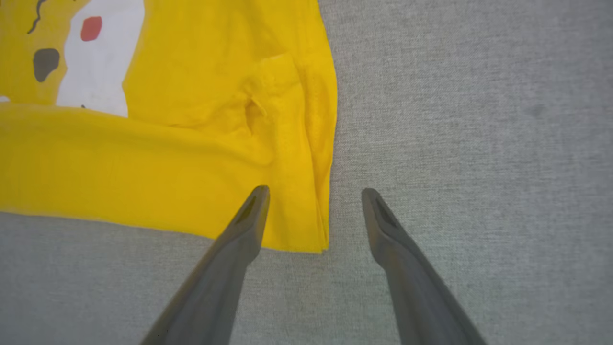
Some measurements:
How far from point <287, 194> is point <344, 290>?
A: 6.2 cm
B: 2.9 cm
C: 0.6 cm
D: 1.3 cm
A: 6.2 cm
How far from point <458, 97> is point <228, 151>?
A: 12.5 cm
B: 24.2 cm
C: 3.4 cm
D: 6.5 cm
A: 12.5 cm
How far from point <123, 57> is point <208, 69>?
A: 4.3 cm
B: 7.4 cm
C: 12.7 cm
B: 7.4 cm
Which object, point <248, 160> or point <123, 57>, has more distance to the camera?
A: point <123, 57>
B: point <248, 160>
A: point <123, 57>
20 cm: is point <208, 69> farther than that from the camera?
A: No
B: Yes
A: No
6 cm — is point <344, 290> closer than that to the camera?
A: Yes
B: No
B: No
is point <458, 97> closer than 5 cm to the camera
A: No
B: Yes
A: No
